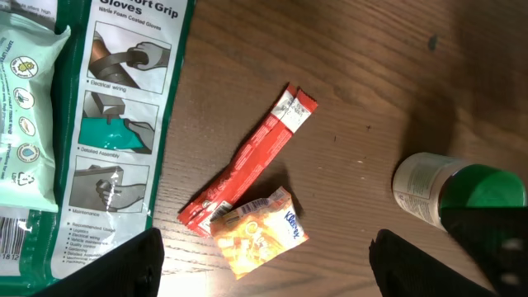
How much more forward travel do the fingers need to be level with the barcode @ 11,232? around 74 millimeters
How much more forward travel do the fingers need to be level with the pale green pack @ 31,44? around 97 millimeters
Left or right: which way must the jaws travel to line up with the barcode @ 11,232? left
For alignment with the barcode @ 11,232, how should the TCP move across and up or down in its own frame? left 182 millimeters / down 65 millimeters
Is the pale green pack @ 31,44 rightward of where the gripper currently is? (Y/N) N
